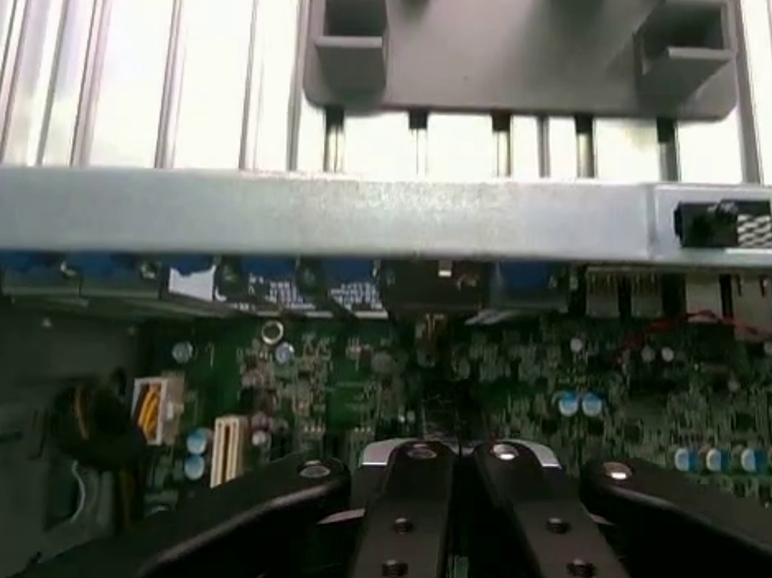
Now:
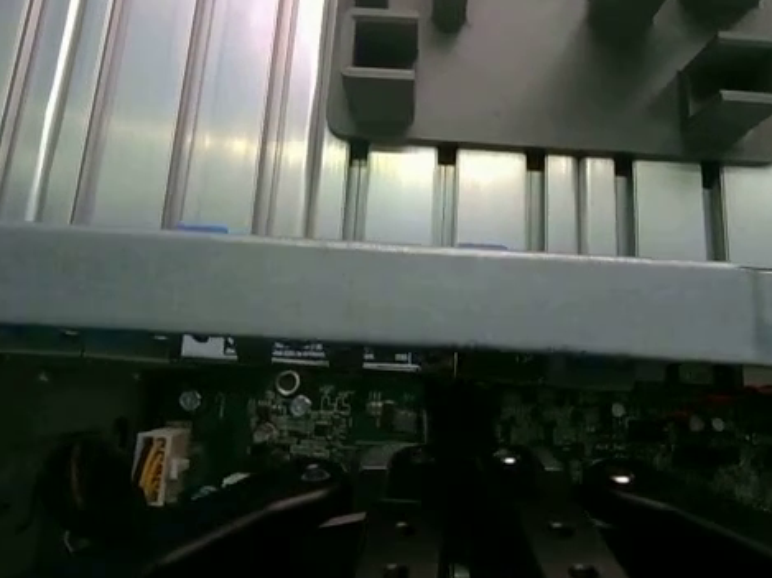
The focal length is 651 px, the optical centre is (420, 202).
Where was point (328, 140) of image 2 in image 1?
[305, 108]
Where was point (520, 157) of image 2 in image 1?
[487, 118]
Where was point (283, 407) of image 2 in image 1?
[269, 355]
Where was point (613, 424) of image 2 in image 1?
[573, 358]
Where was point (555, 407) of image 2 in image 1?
[520, 345]
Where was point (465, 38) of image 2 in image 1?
[432, 8]
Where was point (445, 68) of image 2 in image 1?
[414, 36]
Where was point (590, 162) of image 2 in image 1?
[552, 121]
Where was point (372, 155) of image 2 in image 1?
[348, 121]
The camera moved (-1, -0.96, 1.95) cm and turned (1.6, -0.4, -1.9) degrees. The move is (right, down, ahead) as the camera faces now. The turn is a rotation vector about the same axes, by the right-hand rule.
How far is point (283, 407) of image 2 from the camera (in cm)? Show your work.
In image 1: (269, 355)
Lens distortion: small
Without the rotation = (269, 355) rotated by (-1.6, 0.4, 1.9) degrees = (267, 369)
Parallax in y = 369 − 407 = -38 px
Pixels from centre = 369 − 202 = 167 px
Depth = (focal length × move down − pixels from centre × move ahead) ÷ parallax = (651 × (-0.96) − 167 × 1.95) ÷ (-38) = (-624.96 − 325.65) ÷ (-38) = -950.61 ÷ (-38) = 25.0 cm
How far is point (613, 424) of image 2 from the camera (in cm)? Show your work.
In image 1: (573, 358)
Lens distortion: small
Without the rotation = (573, 358) rotated by (-1.6, 0.4, 1.9) degrees = (573, 383)
Parallax in y = 383 − 424 = -41 px
Pixels from centre = 383 − 202 = 181 px
Depth = (focal length × move down − pixels from centre × move ahead) ÷ parallax = (651 × (-0.96) − 181 × 1.95) ÷ (-41) = (-624.96 − 352.95) ÷ (-41) = -977.91 ÷ (-41) = 23.9 cm
